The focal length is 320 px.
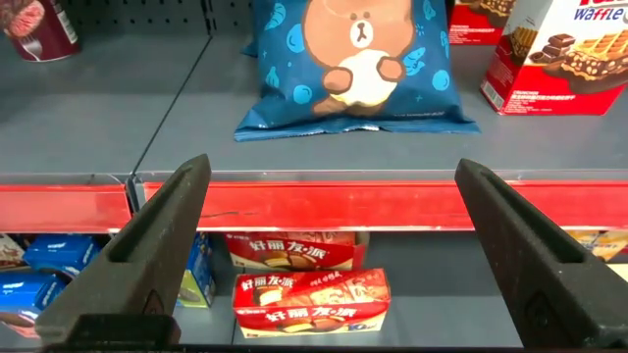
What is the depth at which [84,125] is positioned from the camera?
29.8 centimetres

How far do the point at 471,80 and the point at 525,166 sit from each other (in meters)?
0.145

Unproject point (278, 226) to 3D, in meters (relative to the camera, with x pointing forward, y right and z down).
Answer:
(0.258, -0.029, 0.042)

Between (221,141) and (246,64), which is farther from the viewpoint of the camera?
(246,64)

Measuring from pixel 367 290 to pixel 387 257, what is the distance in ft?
0.506

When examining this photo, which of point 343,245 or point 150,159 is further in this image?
point 343,245

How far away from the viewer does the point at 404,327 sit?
1.832 ft

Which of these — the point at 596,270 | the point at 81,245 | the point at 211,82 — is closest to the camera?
the point at 596,270

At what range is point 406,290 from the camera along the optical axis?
1.972ft

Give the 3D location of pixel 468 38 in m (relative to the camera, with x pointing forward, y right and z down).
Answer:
(0.430, 0.206, -0.181)

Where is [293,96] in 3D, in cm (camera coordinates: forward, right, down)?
(26.0, -1.7, -6.3)

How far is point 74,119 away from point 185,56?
15.0cm

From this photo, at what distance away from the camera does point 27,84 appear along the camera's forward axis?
355mm

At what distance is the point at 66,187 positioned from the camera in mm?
245

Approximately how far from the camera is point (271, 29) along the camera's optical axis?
0.258 metres

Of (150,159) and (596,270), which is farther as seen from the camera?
(150,159)

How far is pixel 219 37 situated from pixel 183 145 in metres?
0.233

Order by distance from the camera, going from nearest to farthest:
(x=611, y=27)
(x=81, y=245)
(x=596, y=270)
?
(x=596, y=270) → (x=611, y=27) → (x=81, y=245)

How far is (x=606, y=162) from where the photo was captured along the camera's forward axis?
25.4 cm

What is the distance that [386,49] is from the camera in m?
0.258

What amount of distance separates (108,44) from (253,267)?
0.424m

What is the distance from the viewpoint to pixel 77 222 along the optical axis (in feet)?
0.833

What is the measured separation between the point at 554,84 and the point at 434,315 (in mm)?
441
